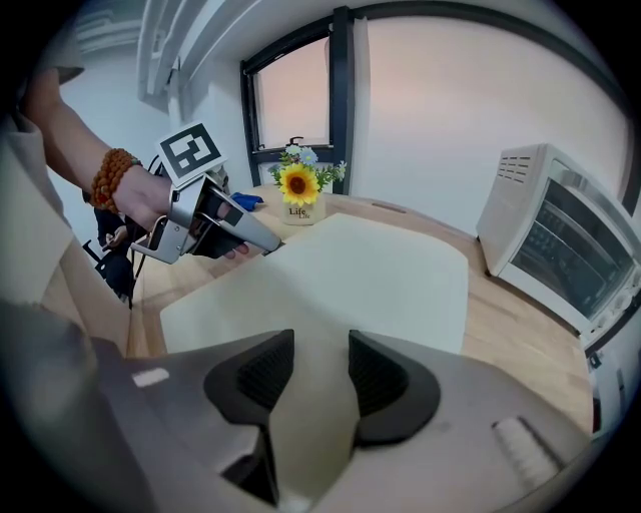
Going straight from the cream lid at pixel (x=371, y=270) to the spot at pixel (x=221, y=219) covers 0.18 m.
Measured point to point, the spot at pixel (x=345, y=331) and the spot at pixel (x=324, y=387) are 0.05 m apart.
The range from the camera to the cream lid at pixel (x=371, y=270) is 0.15 m.
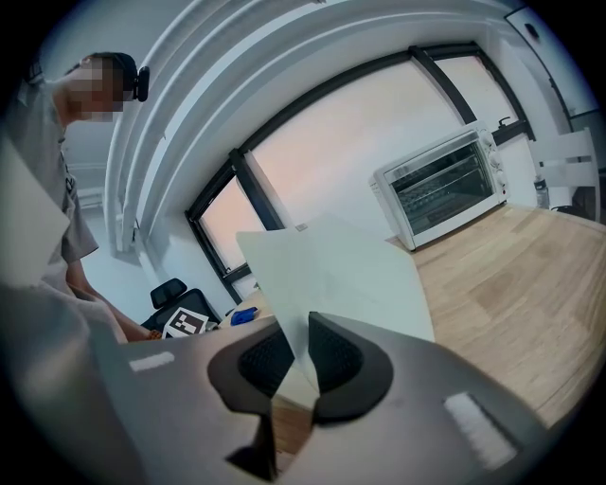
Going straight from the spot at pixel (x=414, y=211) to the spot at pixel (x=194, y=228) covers 1.77 m.
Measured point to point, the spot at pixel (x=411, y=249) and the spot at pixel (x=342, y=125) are 0.92 m apart.
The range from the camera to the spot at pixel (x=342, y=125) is 0.79 m.
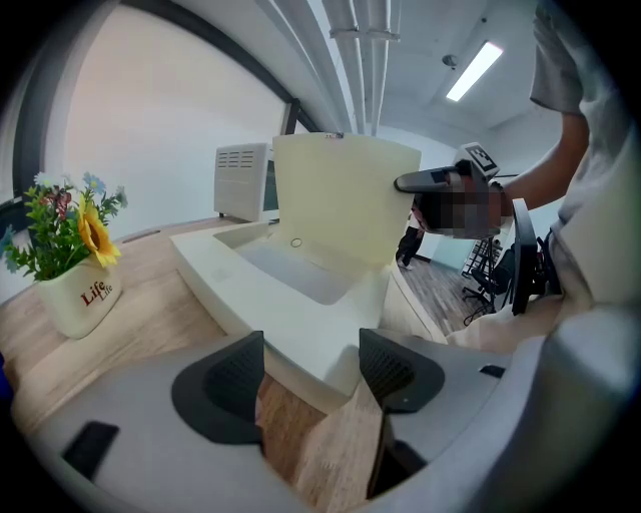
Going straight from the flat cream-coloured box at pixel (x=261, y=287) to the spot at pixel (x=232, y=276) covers 0.03 m.
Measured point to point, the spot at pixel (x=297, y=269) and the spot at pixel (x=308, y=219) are 0.13 m apart.
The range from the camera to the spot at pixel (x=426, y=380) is 0.04 m.
